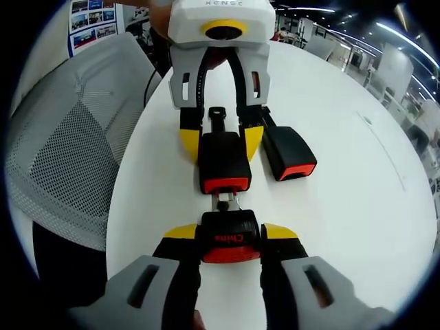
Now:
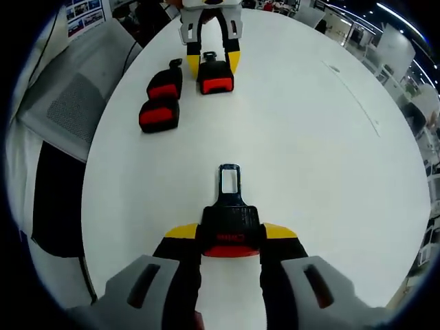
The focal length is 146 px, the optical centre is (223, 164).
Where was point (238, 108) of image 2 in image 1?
[317, 200]
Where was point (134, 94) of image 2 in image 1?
[164, 157]
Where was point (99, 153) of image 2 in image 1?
[124, 254]
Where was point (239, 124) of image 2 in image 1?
[321, 225]
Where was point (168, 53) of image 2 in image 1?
hidden
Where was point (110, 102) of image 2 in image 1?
[124, 158]
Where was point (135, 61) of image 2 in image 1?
[155, 94]
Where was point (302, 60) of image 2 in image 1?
[343, 112]
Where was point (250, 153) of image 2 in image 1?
[331, 257]
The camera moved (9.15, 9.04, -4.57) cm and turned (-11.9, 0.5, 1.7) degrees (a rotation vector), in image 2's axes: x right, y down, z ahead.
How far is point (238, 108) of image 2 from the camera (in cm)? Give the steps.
Same point in image 1: (317, 200)
Lens distortion: too large to triangulate
Depth by eye ≈ 19.8 cm
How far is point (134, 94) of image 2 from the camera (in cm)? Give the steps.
Same point in image 1: (164, 157)
Lens distortion: too large to triangulate
Depth by eye ≈ 21.7 cm
